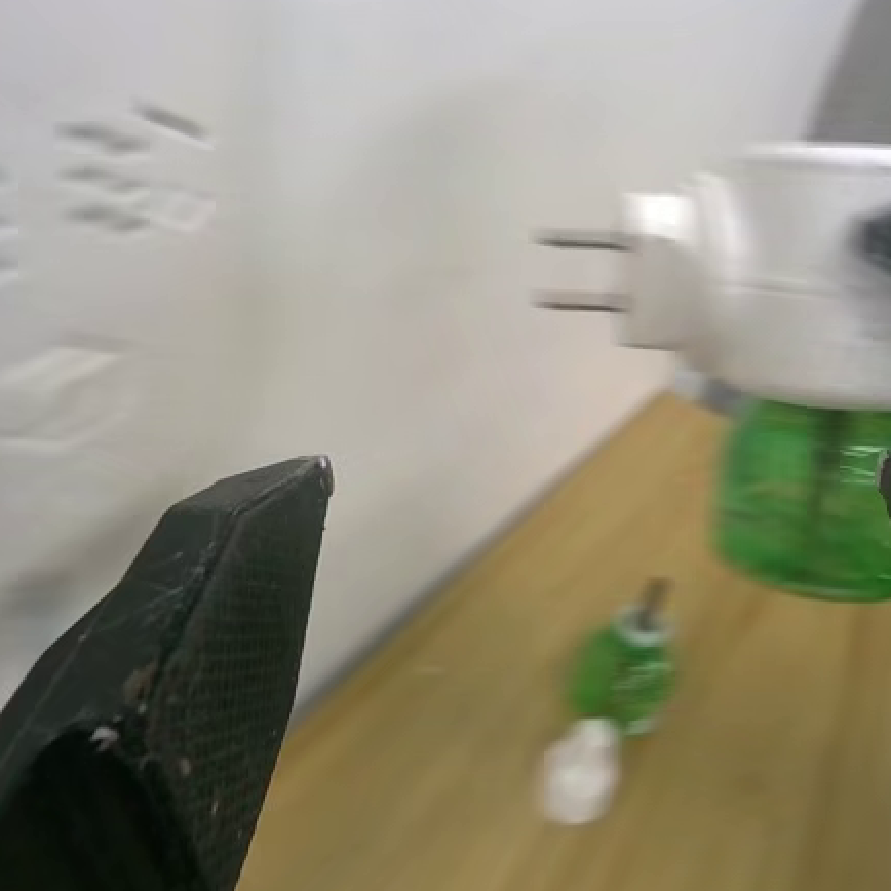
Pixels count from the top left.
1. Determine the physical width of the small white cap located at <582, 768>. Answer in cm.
3
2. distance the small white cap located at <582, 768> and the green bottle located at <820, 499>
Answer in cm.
19
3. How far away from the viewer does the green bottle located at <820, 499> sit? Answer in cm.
16
